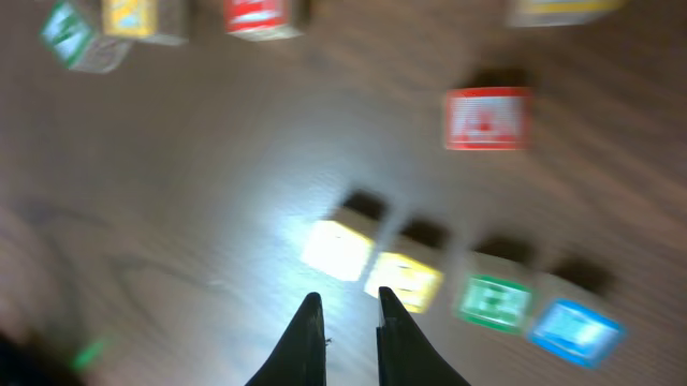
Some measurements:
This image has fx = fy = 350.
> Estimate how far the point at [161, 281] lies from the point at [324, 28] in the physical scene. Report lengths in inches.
Approximately 9.0 inches
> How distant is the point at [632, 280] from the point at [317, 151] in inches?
Approximately 7.7 inches
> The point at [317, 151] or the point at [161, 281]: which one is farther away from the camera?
The point at [161, 281]
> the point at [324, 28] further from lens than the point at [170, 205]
No
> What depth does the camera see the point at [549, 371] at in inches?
Approximately 8.5 inches
